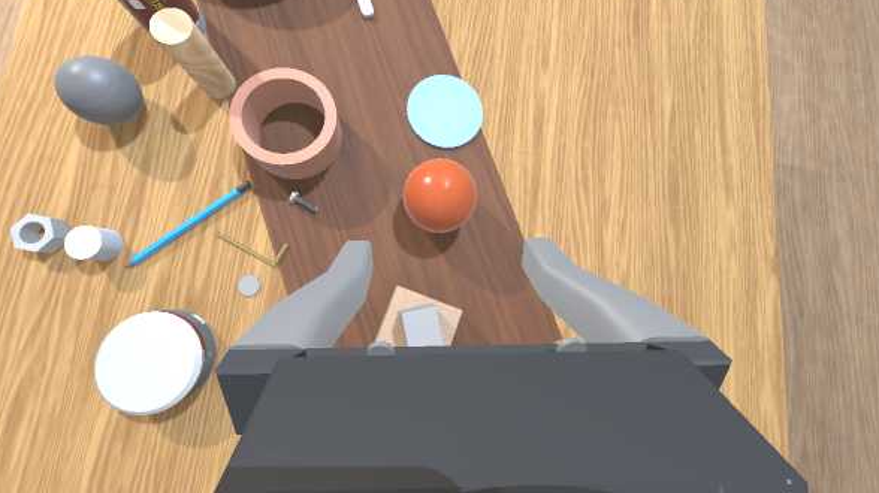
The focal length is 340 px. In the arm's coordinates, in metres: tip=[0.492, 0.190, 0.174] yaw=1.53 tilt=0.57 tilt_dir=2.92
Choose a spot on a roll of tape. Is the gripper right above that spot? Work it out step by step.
Roll of tape: pixel (274, 96)
Spot straight below the gripper: (400, 269)
Gap right in the picture: about -0.131 m
Gap up in the picture: about 0.179 m
Picture right, in the arm's axes = (cos(yaw), sin(yaw)) = (cos(1.53), sin(1.53)) = (0.041, 0.999)
Picture up, in the arm's axes = (-sin(yaw), cos(yaw)) = (-0.999, 0.041)
Move = gap right * picture right + gap up * picture up = -0.131 * (0.041, 0.999) + 0.179 * (-0.999, 0.041) = (-0.184, -0.124) m
Target = tip + move = (0.492, 0.190) + (-0.184, -0.124) = (0.308, 0.066) m
Distance to move = sqrt((-0.184)^2 + (-0.124)^2) = 0.222 m
Lined up (within 0.02 m)? 0.222 >= 0.02, so no
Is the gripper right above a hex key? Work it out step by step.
Hex key: pixel (251, 250)
Spot straight below the gripper: (400, 269)
Gap right in the picture: about -0.151 m
Gap up in the picture: about 0.022 m
Picture right, in the arm's axes = (cos(yaw), sin(yaw)) = (cos(1.53), sin(1.53)) = (0.041, 0.999)
Picture up, in the arm's axes = (-sin(yaw), cos(yaw)) = (-0.999, 0.041)
Move = gap right * picture right + gap up * picture up = -0.151 * (0.041, 0.999) + 0.022 * (-0.999, 0.041) = (-0.028, -0.150) m
Target = tip + move = (0.492, 0.190) + (-0.028, -0.150) = (0.464, 0.040) m
Distance to move = sqrt((-0.028)^2 + (-0.150)^2) = 0.153 m
Lined up (within 0.02 m)? 0.153 >= 0.02, so no
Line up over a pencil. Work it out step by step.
Pencil: pixel (189, 223)
Spot straight below the gripper: (400, 269)
Gap right in the picture: about -0.209 m
Gap up in the picture: about 0.048 m
Picture right, in the arm's axes = (cos(yaw), sin(yaw)) = (cos(1.53), sin(1.53)) = (0.041, 0.999)
Picture up, in the arm's axes = (-sin(yaw), cos(yaw)) = (-0.999, 0.041)
Move = gap right * picture right + gap up * picture up = -0.209 * (0.041, 0.999) + 0.048 * (-0.999, 0.041) = (-0.057, -0.207) m
Target = tip + move = (0.492, 0.190) + (-0.057, -0.207) = (0.435, -0.017) m
Distance to move = sqrt((-0.057)^2 + (-0.207)^2) = 0.215 m
Lined up before moving (within 0.02 m)? 0.215 >= 0.02, so no
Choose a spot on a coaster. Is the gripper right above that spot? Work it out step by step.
Coaster: pixel (444, 111)
Spot straight below the gripper: (400, 269)
Gap right in the picture: about 0.051 m
Gap up in the picture: about 0.180 m
Picture right, in the arm's axes = (cos(yaw), sin(yaw)) = (cos(1.53), sin(1.53)) = (0.041, 0.999)
Picture up, in the arm's axes = (-sin(yaw), cos(yaw)) = (-0.999, 0.041)
Move = gap right * picture right + gap up * picture up = 0.051 * (0.041, 0.999) + 0.180 * (-0.999, 0.041) = (-0.178, 0.058) m
Target = tip + move = (0.492, 0.190) + (-0.178, 0.058) = (0.314, 0.248) m
Distance to move = sqrt((-0.178)^2 + 0.058^2) = 0.187 m
Lined up (within 0.02 m)? 0.187 >= 0.02, so no
